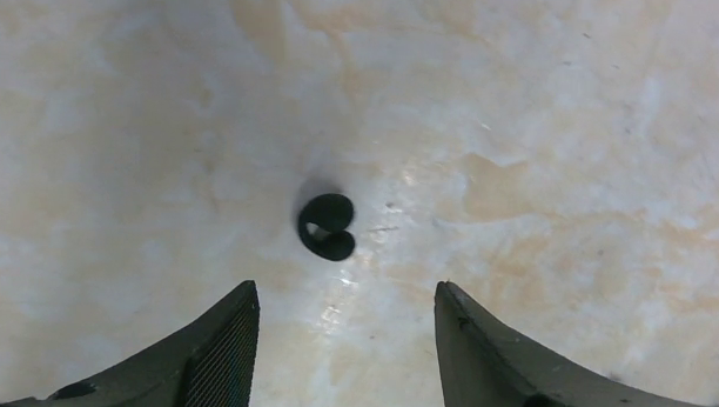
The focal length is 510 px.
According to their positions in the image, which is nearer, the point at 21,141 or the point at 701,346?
the point at 21,141

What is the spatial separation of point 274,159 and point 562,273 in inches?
5.70

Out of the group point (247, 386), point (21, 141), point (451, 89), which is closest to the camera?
point (247, 386)

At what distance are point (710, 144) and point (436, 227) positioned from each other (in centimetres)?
13.7

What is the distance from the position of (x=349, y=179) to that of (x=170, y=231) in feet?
0.228

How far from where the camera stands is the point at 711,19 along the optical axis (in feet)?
0.714

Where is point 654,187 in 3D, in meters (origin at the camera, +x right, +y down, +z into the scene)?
(0.136, -0.007, 0.237)

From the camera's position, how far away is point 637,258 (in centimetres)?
24.7

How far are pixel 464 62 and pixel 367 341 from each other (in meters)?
0.122

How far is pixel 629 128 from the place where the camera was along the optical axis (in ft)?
0.733

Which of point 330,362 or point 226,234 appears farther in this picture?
point 330,362

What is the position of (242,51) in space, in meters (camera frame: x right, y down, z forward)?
(-0.040, -0.051, 0.174)

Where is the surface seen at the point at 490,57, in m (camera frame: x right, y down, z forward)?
(0.050, -0.056, 0.197)

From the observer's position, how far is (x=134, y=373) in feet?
0.263

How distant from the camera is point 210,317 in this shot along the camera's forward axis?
0.376 ft

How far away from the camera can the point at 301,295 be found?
20.7cm

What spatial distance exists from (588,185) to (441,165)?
72 millimetres

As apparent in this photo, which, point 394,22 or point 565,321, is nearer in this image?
point 394,22

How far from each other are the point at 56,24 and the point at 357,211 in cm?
11.9

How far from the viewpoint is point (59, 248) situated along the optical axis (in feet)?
0.579

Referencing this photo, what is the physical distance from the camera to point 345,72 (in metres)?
0.185

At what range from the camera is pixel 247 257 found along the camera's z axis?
0.196 m

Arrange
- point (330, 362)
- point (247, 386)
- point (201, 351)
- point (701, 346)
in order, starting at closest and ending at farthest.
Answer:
point (201, 351) → point (247, 386) → point (330, 362) → point (701, 346)
